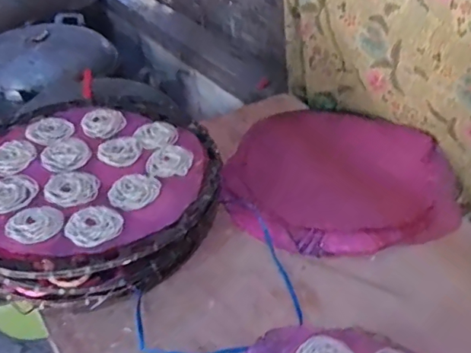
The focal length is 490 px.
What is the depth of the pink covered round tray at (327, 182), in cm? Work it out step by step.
Edges: (221, 182), (458, 182)
Real span: about 43.3 cm
Span in the image = 458 - 221 = 237 px
Depth = focal length * real span / span in the image = 490 * 43.3 / 237 = 89.5 cm
